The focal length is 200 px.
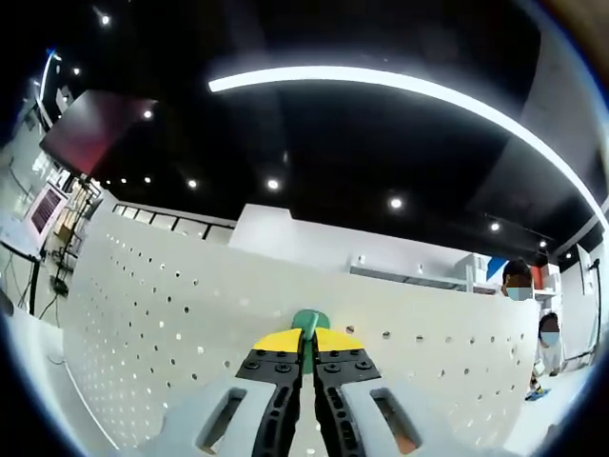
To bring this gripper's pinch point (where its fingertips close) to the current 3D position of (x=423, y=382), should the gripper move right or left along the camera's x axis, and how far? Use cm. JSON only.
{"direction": "right", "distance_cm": 7.0}

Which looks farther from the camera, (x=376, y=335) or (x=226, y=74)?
(x=226, y=74)

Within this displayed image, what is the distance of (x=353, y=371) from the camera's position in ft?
0.20

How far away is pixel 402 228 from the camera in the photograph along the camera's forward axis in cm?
270.8

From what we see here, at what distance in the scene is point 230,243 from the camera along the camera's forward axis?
2700 millimetres

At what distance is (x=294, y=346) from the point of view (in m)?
0.09

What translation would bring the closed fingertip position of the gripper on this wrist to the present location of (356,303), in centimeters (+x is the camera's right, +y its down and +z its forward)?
(2.2, -0.9, 0.2)

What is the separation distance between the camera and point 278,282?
5.65 inches

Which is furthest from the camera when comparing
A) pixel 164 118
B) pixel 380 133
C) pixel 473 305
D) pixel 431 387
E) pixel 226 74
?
pixel 164 118

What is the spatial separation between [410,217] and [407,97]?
64.46 inches

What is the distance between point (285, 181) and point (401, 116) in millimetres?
1666

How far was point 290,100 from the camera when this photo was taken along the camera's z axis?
167.8 centimetres

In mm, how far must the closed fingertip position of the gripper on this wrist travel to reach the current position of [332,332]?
20

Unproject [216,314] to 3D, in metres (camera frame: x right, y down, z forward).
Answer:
(-0.070, 0.061, 0.136)

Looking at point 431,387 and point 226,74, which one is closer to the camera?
point 431,387

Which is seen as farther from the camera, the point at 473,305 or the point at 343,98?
the point at 343,98

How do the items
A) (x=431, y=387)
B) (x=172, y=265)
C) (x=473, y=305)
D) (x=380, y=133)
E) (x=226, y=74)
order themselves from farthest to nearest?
(x=380, y=133) → (x=226, y=74) → (x=172, y=265) → (x=473, y=305) → (x=431, y=387)

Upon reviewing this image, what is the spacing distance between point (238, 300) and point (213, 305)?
23 mm

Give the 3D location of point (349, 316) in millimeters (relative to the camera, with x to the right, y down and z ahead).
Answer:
(28, 55, 126)

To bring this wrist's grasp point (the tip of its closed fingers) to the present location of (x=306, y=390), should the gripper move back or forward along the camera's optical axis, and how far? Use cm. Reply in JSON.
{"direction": "back", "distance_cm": 2.3}

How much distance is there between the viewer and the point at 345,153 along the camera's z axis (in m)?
2.09

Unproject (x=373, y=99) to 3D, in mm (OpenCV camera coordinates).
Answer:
(608, -1260, 1478)

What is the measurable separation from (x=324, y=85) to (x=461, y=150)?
5.173 feet

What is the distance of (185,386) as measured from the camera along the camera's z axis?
0.11m

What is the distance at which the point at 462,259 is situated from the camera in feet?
7.08

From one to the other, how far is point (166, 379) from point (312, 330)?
0.14 m

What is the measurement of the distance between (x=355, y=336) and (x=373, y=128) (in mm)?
2083
